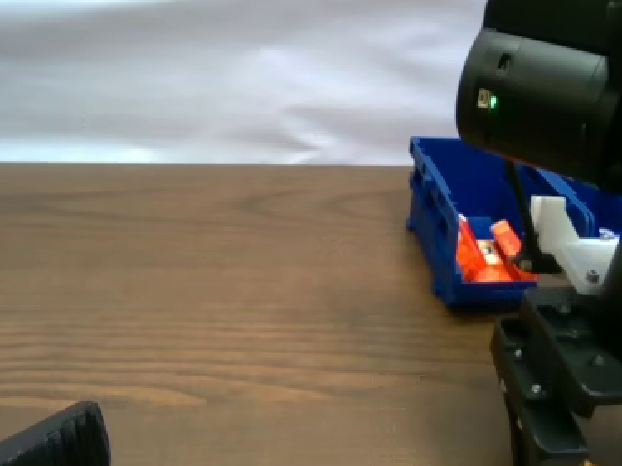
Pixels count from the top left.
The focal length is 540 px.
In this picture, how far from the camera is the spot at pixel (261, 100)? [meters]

0.591

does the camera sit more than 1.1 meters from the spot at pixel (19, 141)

no

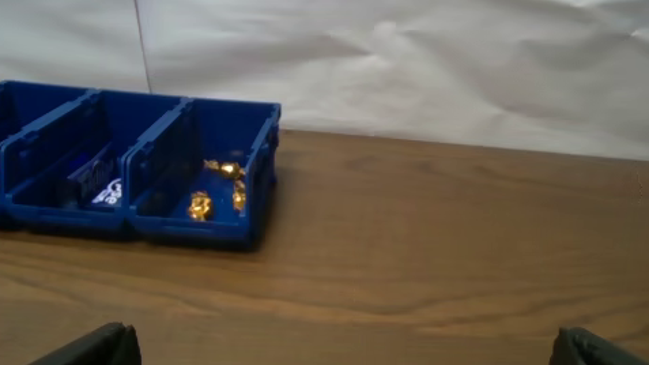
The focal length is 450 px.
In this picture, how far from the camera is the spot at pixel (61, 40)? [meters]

0.594

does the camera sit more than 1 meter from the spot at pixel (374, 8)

no

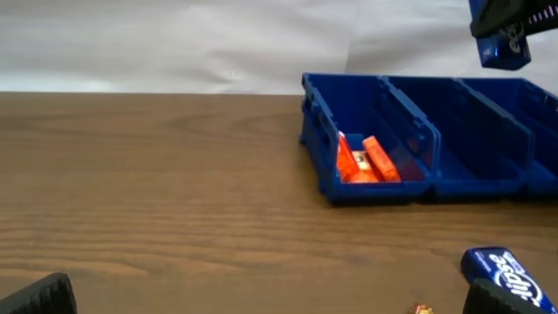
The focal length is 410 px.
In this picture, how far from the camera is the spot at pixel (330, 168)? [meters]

0.401

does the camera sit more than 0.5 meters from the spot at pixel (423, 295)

no

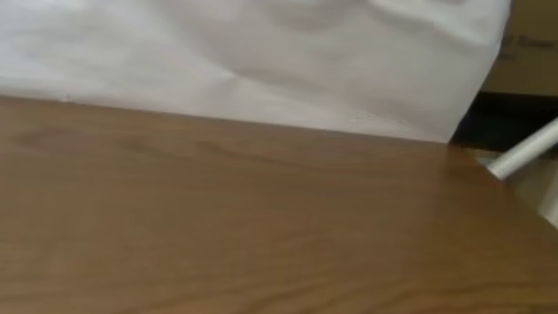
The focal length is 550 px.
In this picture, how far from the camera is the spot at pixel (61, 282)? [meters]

0.356

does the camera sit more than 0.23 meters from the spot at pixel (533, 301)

yes

